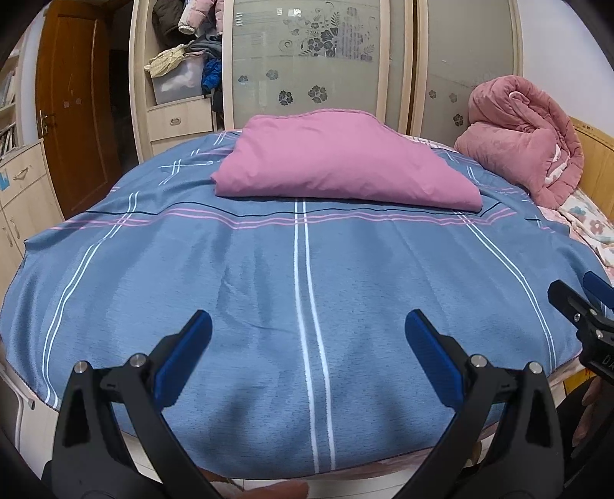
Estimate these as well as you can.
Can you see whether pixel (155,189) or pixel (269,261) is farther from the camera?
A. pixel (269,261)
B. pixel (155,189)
B. pixel (155,189)

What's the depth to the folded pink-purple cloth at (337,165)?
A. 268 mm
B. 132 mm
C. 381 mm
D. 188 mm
C. 381 mm

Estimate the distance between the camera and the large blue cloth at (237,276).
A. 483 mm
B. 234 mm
B. 234 mm

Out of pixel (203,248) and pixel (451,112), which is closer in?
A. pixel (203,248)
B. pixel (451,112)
A. pixel (203,248)

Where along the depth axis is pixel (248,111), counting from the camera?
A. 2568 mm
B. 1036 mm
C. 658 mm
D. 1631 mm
B. 1036 mm

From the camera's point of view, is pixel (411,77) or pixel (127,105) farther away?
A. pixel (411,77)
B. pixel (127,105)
B. pixel (127,105)

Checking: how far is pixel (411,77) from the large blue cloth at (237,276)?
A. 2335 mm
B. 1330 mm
B. 1330 mm

